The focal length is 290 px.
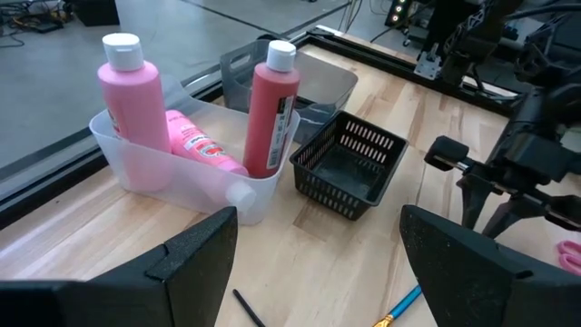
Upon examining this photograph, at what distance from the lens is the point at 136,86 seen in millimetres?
246

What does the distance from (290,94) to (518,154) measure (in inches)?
9.36

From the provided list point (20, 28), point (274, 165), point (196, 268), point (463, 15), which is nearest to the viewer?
point (196, 268)

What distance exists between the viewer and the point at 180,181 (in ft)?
0.971

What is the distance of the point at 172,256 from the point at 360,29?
12.519 ft

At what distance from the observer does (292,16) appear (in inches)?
141.13

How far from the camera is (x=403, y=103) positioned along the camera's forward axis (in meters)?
0.613

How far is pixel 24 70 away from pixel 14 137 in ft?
2.321

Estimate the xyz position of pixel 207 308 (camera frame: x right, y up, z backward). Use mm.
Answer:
(-23, -39, -79)

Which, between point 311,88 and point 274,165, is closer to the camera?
point 274,165

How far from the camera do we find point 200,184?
0.294 m

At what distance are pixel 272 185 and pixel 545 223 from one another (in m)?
0.398

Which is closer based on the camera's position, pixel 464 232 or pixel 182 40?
pixel 464 232

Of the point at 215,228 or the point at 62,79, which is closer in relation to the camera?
the point at 215,228

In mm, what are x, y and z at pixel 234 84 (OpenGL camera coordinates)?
(-89, 124, -448)

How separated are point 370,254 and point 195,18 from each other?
3362mm

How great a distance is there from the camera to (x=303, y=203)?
35.9 cm

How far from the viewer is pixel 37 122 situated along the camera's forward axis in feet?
5.229

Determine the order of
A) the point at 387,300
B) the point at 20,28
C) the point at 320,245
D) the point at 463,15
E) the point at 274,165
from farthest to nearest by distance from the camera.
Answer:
the point at 20,28, the point at 463,15, the point at 274,165, the point at 320,245, the point at 387,300

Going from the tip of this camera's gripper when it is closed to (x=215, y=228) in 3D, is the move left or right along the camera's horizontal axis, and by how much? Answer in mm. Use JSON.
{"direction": "left", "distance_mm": 33}

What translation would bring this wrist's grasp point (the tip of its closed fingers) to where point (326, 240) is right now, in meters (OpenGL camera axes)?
(0.027, -0.063, -0.216)

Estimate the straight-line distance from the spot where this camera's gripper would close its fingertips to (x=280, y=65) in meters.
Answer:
0.215

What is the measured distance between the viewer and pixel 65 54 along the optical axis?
83.50 inches

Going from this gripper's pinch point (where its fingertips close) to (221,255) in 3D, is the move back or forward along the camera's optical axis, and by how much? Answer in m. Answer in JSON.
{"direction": "back", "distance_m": 0.022}

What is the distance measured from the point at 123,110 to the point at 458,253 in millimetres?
271

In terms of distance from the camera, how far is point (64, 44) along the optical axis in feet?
7.236

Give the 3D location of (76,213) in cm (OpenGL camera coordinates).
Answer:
(-21.9, -4.8, -29.5)
